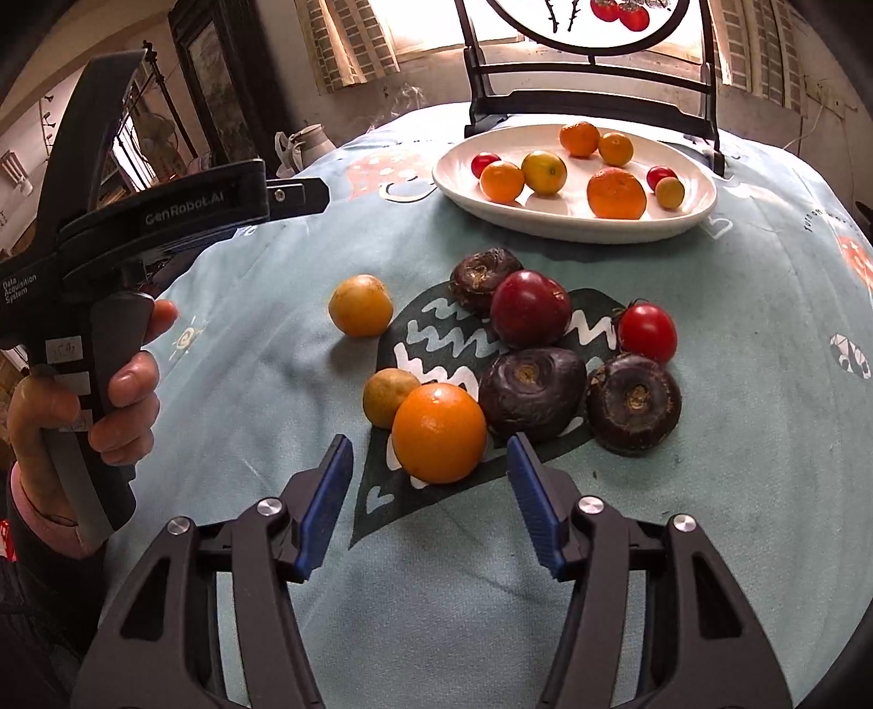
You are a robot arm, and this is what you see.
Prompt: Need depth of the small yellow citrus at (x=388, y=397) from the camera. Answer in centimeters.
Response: 14.4

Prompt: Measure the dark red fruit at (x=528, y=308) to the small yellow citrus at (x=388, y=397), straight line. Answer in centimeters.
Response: 7.4

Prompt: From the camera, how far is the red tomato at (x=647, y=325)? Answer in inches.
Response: 5.1

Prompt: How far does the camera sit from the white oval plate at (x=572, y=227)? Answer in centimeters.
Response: 17.2

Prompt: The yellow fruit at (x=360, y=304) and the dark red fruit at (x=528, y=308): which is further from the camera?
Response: yellow fruit

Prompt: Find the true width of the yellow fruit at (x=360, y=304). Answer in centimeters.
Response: 3.5

